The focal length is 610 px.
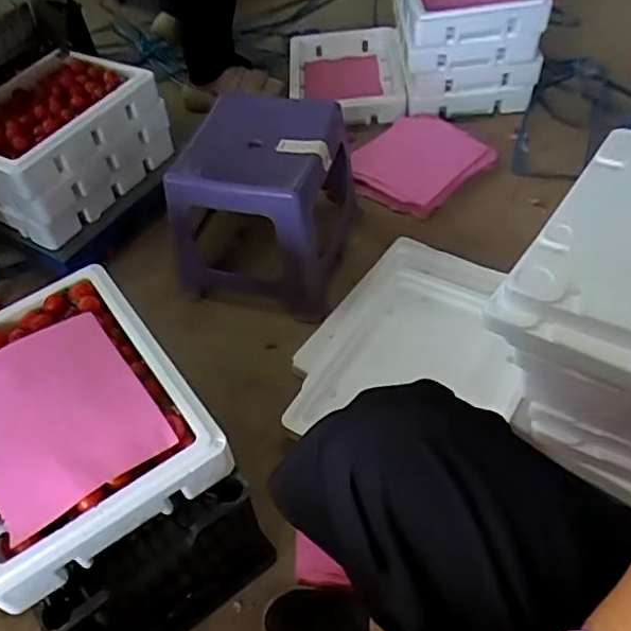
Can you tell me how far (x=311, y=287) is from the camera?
105.3 cm

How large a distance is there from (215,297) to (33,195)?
0.36 m

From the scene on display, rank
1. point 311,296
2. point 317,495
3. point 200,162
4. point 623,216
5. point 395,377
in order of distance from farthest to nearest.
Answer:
point 200,162 > point 311,296 > point 395,377 > point 623,216 > point 317,495

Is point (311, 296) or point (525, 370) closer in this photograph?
point (525, 370)

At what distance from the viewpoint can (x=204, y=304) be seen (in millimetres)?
1092

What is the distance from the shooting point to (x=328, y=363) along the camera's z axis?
38.39 inches

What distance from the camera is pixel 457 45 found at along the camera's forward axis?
1.31m

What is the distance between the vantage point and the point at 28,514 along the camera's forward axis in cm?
57.3

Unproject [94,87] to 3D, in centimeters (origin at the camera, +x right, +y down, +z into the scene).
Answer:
(-43.6, -45.0, 118.8)

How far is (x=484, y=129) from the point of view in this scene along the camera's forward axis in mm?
1377

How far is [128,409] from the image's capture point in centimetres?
63.7

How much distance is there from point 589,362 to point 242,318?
57.9 cm

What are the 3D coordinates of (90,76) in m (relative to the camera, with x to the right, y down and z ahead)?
(-0.454, -0.481, 1.215)

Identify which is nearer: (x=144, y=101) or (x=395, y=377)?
(x=395, y=377)

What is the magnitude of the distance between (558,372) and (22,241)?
100.3 centimetres

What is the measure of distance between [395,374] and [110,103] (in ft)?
2.38

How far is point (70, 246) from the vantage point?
1160 mm

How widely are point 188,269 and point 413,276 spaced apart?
15.42 inches

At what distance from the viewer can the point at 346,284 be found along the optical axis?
118.4 cm

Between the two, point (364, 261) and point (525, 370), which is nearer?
point (525, 370)

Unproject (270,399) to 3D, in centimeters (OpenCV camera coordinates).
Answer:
(-7.1, 13.4, 96.0)

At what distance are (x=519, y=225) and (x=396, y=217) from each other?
233 millimetres

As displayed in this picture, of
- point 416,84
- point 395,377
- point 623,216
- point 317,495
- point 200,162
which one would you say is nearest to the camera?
point 317,495
